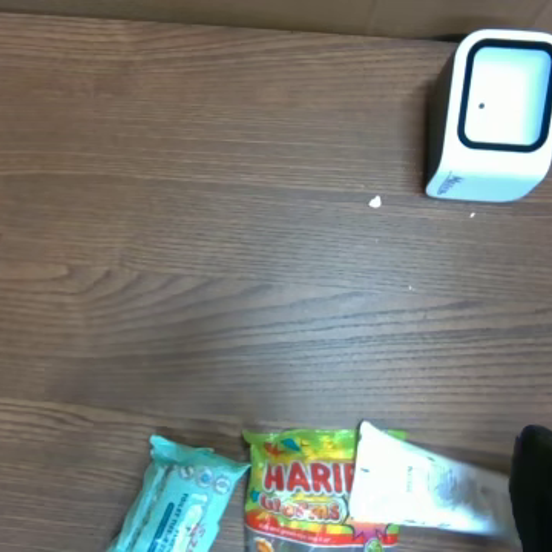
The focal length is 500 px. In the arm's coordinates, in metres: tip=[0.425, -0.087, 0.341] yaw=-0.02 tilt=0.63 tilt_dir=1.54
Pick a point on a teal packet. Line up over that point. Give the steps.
Teal packet: at (170, 523)
Spot straight below the gripper: (236, 385)
Gap right in the image ≈ -0.049 m
Gap up in the image ≈ -0.106 m
Image right, in the arm's axes = (cos(yaw), sin(yaw)) = (cos(-0.02), sin(-0.02)) = (1.000, -0.020)
Image up, in the arm's axes = (-sin(yaw), cos(yaw)) = (0.020, 1.000)
Move = gap right × image right + gap up × image up = -0.049 × (1.000, -0.020) + (-0.106) × (0.020, 1.000) = (-0.051, -0.105) m
New position = tip + move = (0.425, -0.087) + (-0.051, -0.105) = (0.374, -0.192) m
Distance to move = √((-0.051)² + (-0.105)²) = 0.117 m
Lined up to begin with (within 0.02 m)? 0.117 ≥ 0.02, so no
